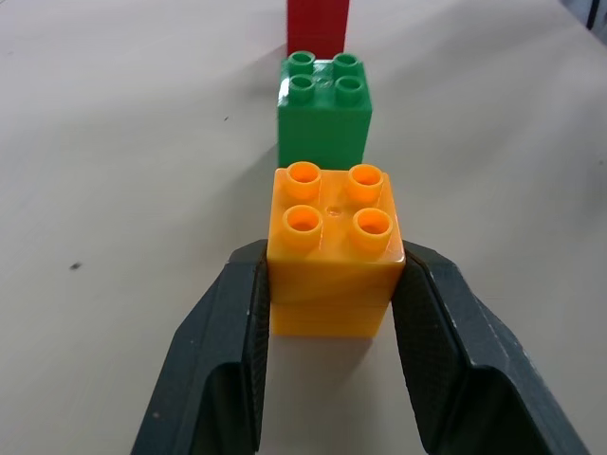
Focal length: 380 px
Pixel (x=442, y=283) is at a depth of 7.2 centimeters.
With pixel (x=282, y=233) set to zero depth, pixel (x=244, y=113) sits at 9.2 centimeters.
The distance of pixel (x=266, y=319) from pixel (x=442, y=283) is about 3.9 centimeters.
